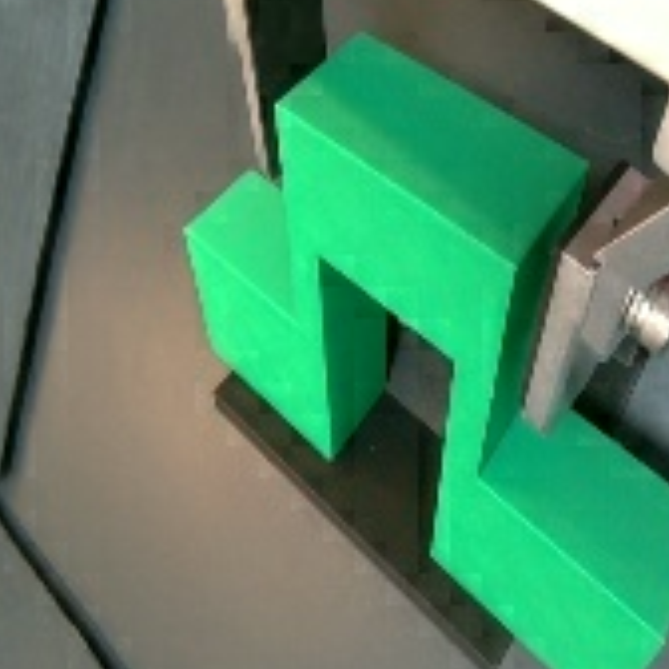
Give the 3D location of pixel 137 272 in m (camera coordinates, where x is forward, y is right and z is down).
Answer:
(0.303, -0.093, -0.022)

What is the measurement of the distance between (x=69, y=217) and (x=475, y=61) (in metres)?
0.218

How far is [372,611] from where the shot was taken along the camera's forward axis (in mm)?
238

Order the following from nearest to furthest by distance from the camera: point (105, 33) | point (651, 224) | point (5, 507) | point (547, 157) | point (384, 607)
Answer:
point (651, 224) → point (547, 157) → point (384, 607) → point (105, 33) → point (5, 507)

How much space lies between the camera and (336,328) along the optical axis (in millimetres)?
178

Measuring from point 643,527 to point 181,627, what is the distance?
22.1 centimetres

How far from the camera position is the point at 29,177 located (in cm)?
31.9

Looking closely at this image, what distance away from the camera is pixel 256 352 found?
0.687ft

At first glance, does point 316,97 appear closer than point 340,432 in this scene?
Yes

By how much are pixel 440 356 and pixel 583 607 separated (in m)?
0.084

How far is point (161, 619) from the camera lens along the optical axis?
30.1cm

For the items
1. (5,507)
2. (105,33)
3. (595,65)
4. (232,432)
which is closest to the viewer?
(595,65)

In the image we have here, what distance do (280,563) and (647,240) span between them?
0.201 m

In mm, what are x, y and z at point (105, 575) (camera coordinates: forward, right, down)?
(322, -118, 93)

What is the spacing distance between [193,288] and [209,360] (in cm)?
2.5

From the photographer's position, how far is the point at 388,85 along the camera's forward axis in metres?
0.142

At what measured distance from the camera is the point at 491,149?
12.9 centimetres

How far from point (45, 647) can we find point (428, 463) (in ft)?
0.766

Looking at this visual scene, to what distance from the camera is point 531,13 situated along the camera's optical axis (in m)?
0.201

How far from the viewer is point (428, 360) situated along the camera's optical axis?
0.706 ft

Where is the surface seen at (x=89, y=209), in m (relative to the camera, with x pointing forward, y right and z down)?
(0.320, -0.121, -0.046)

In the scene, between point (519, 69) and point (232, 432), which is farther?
point (232, 432)

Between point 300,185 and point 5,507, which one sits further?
point 5,507
